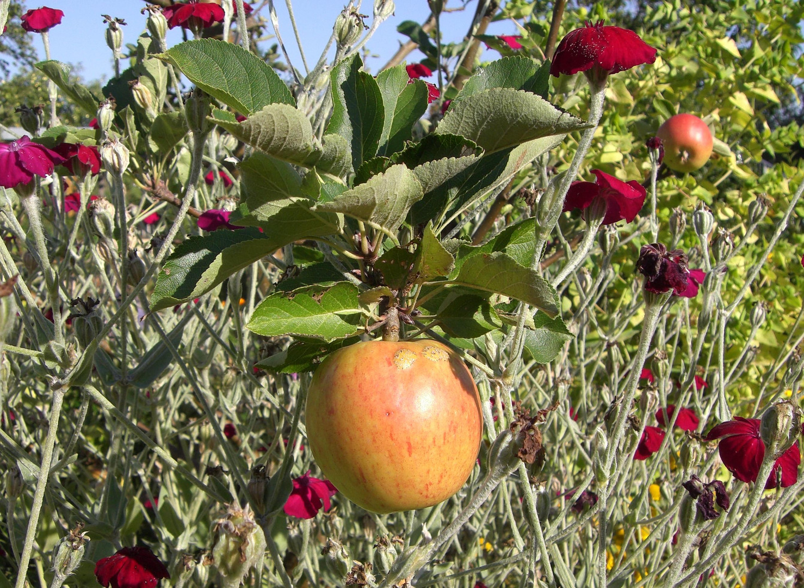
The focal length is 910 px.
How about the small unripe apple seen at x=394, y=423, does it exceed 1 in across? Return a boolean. true
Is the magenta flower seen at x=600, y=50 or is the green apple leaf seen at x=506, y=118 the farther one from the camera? the magenta flower
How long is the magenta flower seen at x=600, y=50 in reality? roughly 1.6 in
